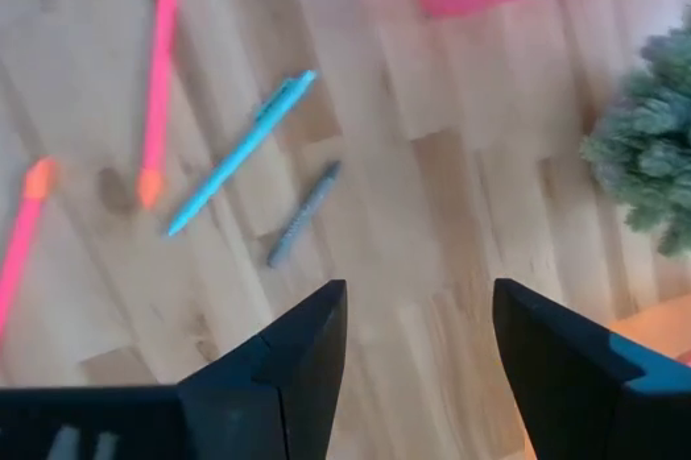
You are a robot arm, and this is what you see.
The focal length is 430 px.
For the arm to point straight at the light blue pen near (x=296, y=86), its up/down shift in the gripper's own frame is 4.1 cm up.
The photo places the grey crayon near (x=326, y=183) at a depth of 29.9 cm.
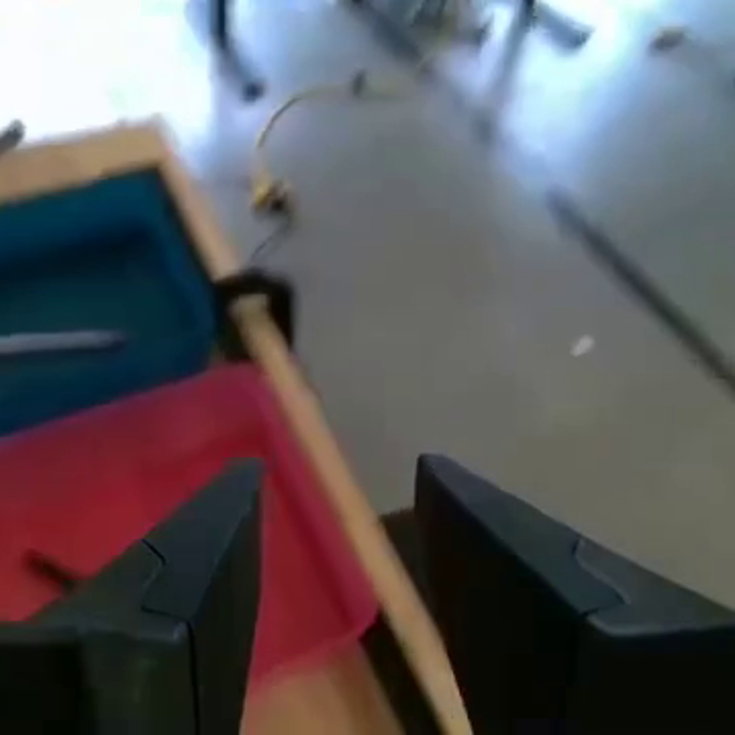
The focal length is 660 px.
For the arm to point straight at the pink bin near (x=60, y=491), its up/down shift in the gripper's own frame is 18.5 cm down.
The photo places the pink bin at a depth of 45.8 cm.
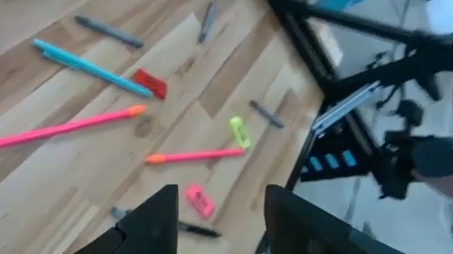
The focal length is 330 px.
For the arm to point straight at the blue pen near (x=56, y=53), its up/down shift in the gripper's own frame is 2.5 cm up.
The photo places the red eraser near (x=145, y=79) at a depth of 42.1 cm.
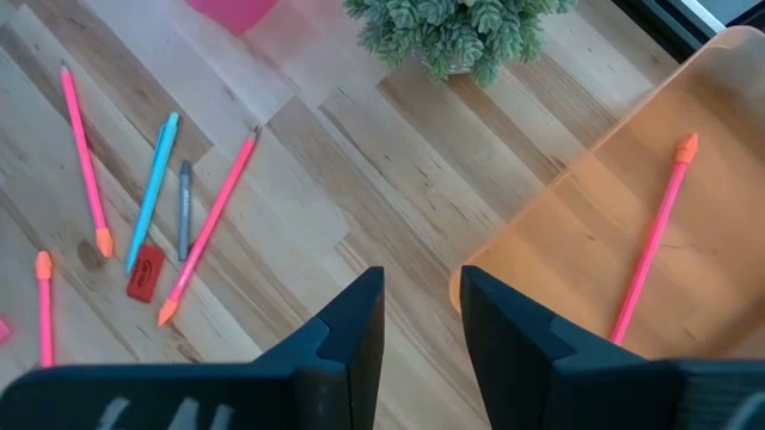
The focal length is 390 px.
For the arm to point straight at the pink stick near (x=78, y=129), its up/down shift in the gripper's own frame is 0.7 cm up.
The photo places the grey crayon at a depth of 33.6 cm.
